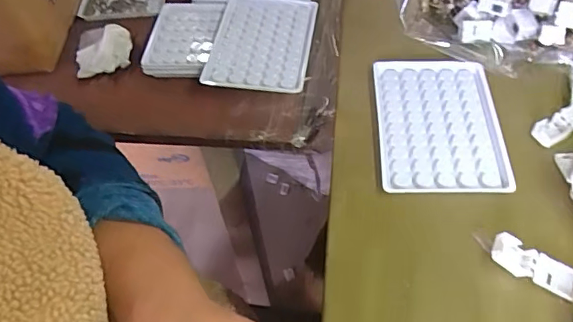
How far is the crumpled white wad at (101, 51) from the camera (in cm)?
49.7
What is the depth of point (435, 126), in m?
0.386
